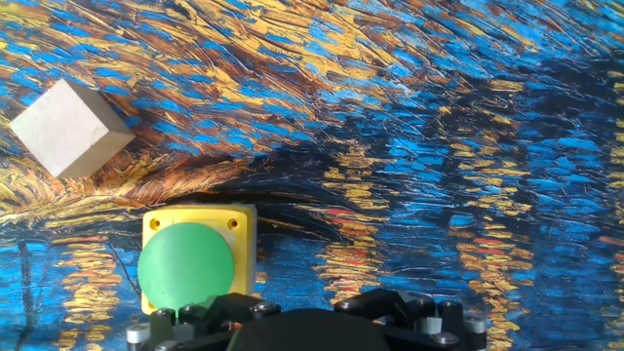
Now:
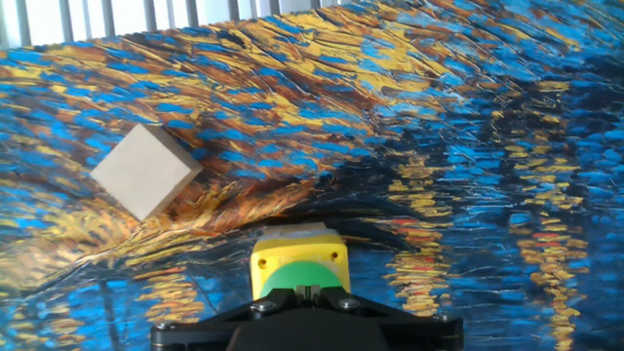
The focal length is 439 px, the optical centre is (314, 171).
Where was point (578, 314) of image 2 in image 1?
[518, 329]
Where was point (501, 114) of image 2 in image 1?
[449, 110]
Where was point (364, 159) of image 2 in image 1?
[302, 143]
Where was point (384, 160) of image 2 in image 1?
[324, 146]
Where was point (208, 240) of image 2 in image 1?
[131, 211]
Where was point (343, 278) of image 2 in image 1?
[238, 248]
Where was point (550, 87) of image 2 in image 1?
[503, 86]
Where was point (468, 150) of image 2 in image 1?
[411, 144]
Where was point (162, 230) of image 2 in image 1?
[84, 195]
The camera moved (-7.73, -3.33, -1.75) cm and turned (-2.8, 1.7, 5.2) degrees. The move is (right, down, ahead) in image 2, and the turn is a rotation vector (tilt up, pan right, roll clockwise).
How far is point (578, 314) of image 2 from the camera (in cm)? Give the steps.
In image 1: (518, 329)
Lens distortion: small
With the camera's turn undone = (518, 329) rotated by (2.8, -1.7, -5.2) degrees = (512, 285)
Disparity in x = 512 − 578 = -66 px
Pixels from centre = 512 − 314 = 198 px
Depth = (focal length × move right − pixels from centre × move ahead) / disparity = (439 × (-7.73) − 198 × (-1.75)) / (-66) = (-3393.47 − (-346.5)) / (-66) = -3046.97 / (-66) = 46.2 cm
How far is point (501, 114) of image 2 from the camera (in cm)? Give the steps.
In image 1: (449, 110)
Lens distortion: small
With the camera's turn undone = (449, 110) rotated by (2.8, -1.7, -5.2) degrees = (429, 77)
Disparity in x = 429 − 501 = -72 px
Pixels from centre = 429 − 314 = 115 px
Depth = (focal length × move right − pixels from centre × move ahead) / disparity = (439 × (-7.73) − 115 × (-1.75)) / (-72) = (-3393.47 − (-201.25)) / (-72) = -3192.22 / (-72) = 44.3 cm
